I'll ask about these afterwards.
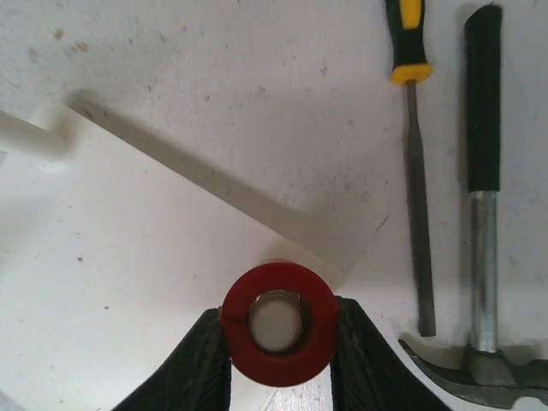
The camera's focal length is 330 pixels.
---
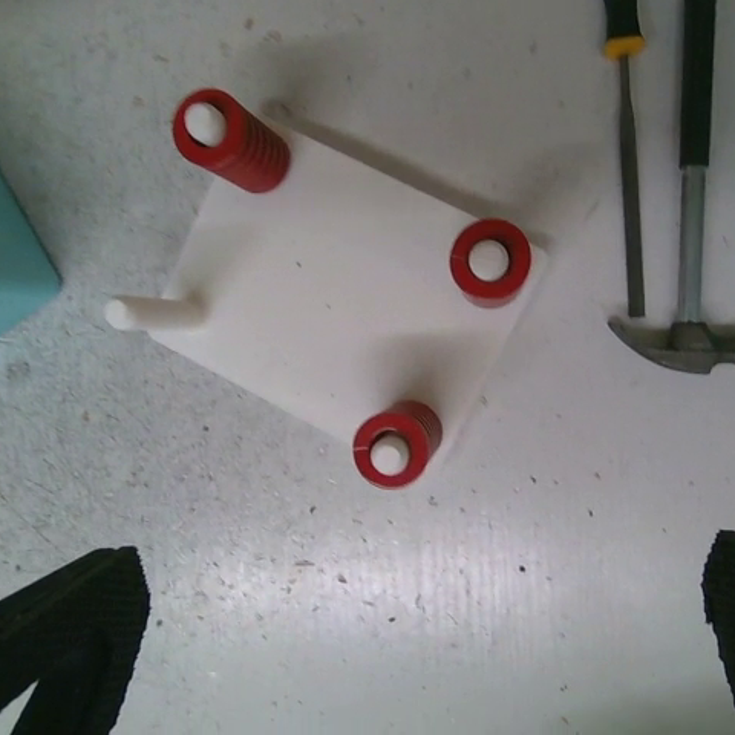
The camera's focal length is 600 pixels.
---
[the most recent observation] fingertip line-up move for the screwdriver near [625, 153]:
Right by 3.7 in, then up by 1.5 in.
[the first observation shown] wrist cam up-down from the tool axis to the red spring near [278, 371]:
Down by 0.1 in.
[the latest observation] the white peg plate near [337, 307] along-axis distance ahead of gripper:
7.4 in.
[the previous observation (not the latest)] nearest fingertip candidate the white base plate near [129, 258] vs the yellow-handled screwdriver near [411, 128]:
The white base plate.
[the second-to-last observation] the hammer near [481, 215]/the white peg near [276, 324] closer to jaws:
The white peg.
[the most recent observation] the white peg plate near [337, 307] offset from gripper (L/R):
Left by 1.5 in.
